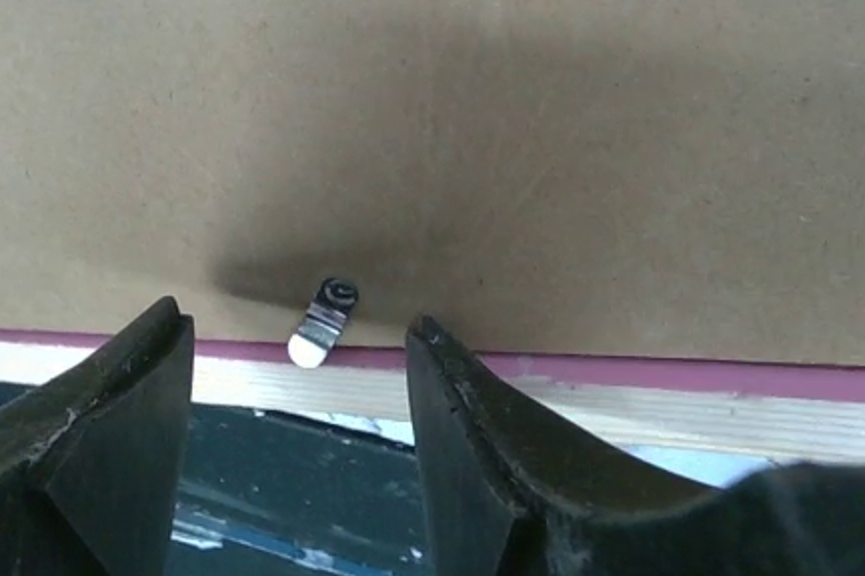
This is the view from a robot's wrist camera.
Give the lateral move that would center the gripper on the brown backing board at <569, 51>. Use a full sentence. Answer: Taken left-right from the claw, the brown backing board at <569, 51> is located 42 mm to the right.
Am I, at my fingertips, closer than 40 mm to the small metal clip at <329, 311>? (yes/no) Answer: yes
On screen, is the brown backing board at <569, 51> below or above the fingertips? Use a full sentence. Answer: In the 2D image, the brown backing board at <569, 51> is above the fingertips.
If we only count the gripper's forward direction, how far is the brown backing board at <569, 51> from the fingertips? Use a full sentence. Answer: The along-axis distance from the fingertips to the brown backing board at <569, 51> works out to 14 mm.
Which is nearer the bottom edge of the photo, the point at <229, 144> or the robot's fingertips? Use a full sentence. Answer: The robot's fingertips are closer to the bottom edge than the point at <229, 144>.
